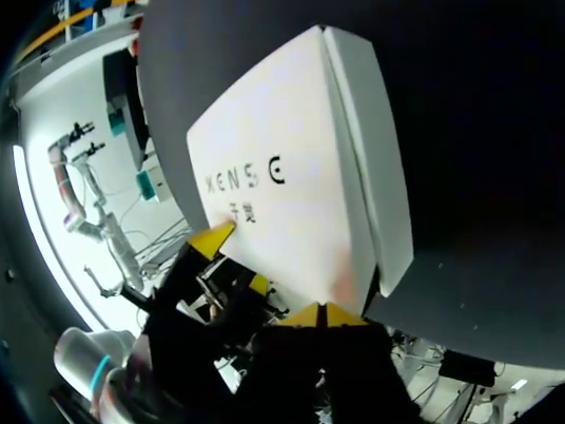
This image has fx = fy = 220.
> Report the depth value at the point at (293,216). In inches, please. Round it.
5
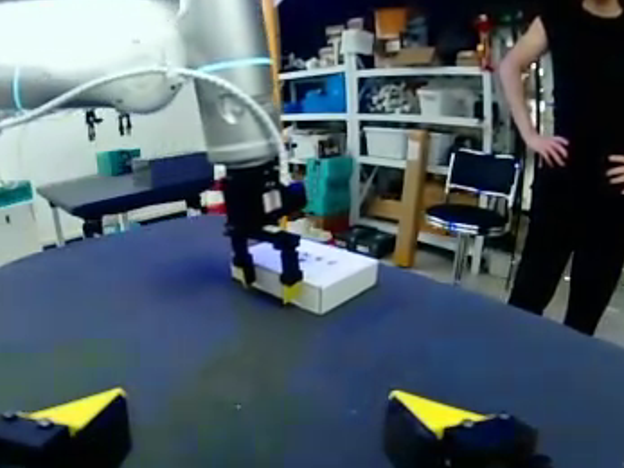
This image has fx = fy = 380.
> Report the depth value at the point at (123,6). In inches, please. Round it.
108
